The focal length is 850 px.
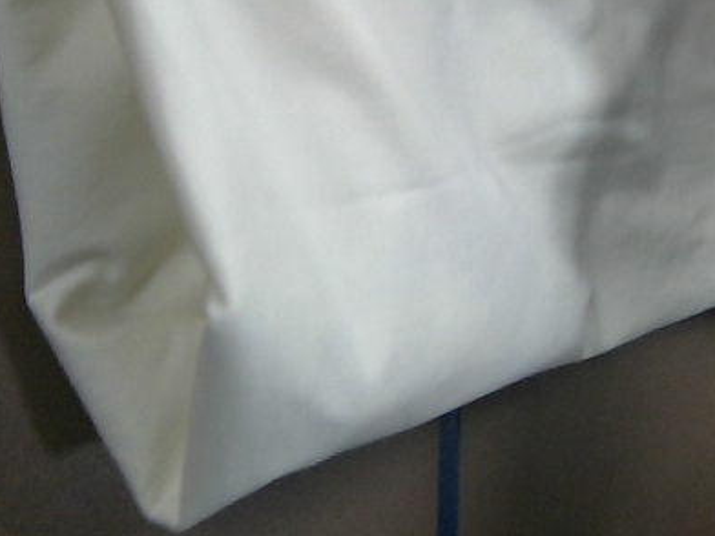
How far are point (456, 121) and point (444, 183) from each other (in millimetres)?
21

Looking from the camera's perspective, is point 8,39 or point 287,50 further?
point 287,50

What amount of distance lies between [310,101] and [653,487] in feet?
0.822

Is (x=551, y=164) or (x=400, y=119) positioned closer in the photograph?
(x=400, y=119)

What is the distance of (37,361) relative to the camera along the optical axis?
0.202 meters

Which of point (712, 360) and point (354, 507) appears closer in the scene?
point (354, 507)

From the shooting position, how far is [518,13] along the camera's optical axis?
273mm

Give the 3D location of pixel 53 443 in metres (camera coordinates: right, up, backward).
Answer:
(-0.071, -0.041, -0.207)

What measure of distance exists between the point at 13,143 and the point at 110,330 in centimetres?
4.8

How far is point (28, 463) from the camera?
0.669 ft

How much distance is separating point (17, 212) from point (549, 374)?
200 mm

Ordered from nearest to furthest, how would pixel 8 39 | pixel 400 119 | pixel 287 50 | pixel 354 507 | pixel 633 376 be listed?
pixel 8 39 < pixel 287 50 < pixel 400 119 < pixel 354 507 < pixel 633 376

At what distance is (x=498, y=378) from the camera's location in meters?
0.274

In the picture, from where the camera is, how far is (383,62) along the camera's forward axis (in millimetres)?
233

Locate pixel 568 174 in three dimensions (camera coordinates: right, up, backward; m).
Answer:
(0.075, 0.033, -0.298)

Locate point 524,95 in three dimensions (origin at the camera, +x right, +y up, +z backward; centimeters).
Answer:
(5.6, 5.7, -27.8)

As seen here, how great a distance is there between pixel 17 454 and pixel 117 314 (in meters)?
0.039

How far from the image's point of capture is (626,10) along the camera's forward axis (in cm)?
30.4

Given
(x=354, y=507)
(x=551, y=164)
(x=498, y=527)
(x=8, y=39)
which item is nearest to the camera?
(x=8, y=39)

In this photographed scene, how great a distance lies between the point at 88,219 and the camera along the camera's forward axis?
19.9cm

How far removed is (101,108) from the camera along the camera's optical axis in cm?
19.8

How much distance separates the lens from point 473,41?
262 millimetres
